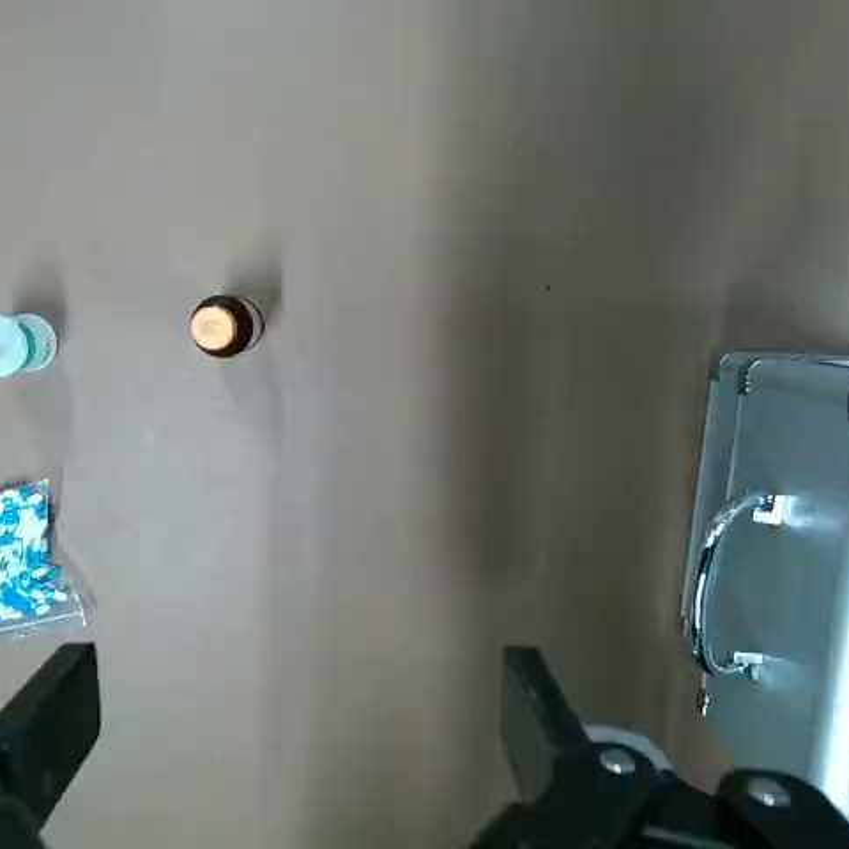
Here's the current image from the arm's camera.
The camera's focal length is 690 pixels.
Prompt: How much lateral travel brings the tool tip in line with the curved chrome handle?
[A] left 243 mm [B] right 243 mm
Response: B

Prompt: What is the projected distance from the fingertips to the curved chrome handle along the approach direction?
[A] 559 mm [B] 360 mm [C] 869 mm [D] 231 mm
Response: D

